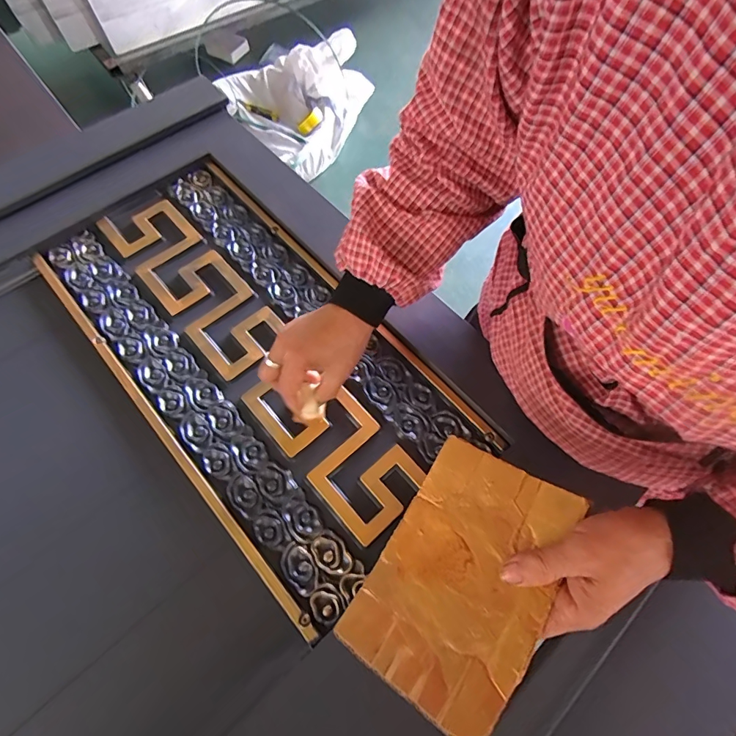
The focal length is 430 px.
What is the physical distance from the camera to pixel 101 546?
16.37 inches

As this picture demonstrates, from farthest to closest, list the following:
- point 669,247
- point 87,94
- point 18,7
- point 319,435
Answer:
1. point 87,94
2. point 18,7
3. point 319,435
4. point 669,247

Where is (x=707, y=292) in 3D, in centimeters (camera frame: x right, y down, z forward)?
(13.9, -3.1, 17.5)

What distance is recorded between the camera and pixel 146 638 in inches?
15.12

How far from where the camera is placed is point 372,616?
290mm

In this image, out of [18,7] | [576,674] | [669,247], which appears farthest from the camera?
[18,7]

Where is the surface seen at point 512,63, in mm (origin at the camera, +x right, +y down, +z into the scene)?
(83, -175, 245)

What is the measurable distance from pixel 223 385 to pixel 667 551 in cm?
41.8

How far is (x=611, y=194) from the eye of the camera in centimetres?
21.7

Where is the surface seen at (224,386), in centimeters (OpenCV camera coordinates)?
(-16.0, 2.1, 47.7)

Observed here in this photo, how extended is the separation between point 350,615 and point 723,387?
0.256 metres

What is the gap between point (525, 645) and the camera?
0.881 feet

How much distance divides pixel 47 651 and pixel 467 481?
39.8 cm

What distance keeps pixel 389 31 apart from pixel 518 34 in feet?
7.529

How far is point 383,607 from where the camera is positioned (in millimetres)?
294

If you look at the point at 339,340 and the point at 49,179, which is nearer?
the point at 339,340

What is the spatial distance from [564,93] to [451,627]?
1.079ft

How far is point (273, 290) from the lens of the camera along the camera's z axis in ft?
1.733

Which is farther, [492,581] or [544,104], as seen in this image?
[492,581]

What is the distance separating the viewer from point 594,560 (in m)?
0.266

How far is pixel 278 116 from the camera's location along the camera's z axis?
63.94 inches

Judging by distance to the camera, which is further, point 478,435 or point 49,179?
point 49,179

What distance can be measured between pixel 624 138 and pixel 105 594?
0.523 m
